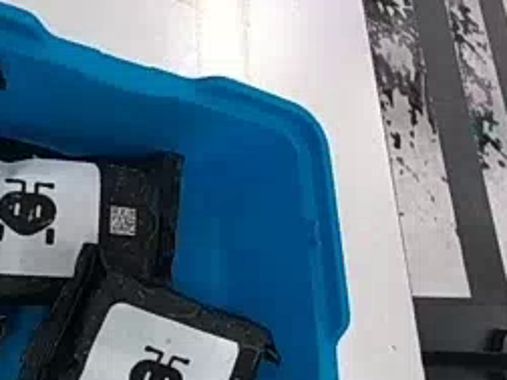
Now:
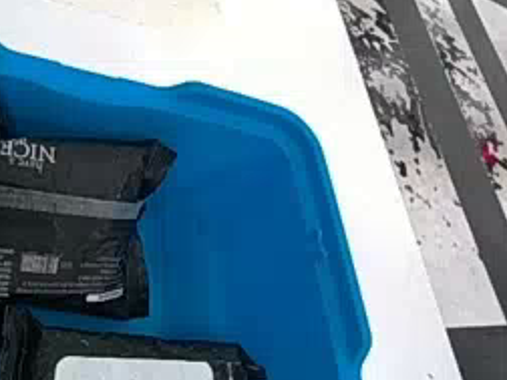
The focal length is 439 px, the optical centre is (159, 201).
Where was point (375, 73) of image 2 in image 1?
[384, 40]
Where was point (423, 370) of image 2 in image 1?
[388, 342]
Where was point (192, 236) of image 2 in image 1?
[198, 211]
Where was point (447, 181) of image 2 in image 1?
[438, 157]
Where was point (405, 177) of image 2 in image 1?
[398, 149]
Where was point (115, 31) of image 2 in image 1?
[140, 2]
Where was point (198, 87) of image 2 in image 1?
[222, 81]
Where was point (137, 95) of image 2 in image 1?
[166, 85]
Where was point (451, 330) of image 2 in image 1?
[419, 300]
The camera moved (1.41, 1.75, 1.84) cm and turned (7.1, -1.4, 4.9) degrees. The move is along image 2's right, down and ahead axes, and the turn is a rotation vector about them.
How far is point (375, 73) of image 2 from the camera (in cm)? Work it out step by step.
In image 1: (384, 40)
Lens distortion: small
With the camera's turn undone = (384, 40) rotated by (-7.1, 1.4, -4.9) degrees = (377, 79)
Shift in y = 79 - 73 = 6 px, too small to triangulate
Depth: about 198.0 cm
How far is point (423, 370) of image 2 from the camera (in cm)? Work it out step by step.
In image 1: (388, 342)
Lens distortion: small
With the camera's turn undone = (388, 342) rotated by (-7.1, 1.4, -4.9) degrees = (427, 385)
Shift in y = 385 - 370 = 15 px
Pixels from centre = 385 - 201 = 184 px
Depth = (focal length * move down - pixels from centre * move ahead) / shift = (439 * 1.75 - 184 * 1.84) / 15 = (768.25 - 338.56) / 15 = 429.69 / 15 = 28.6 cm
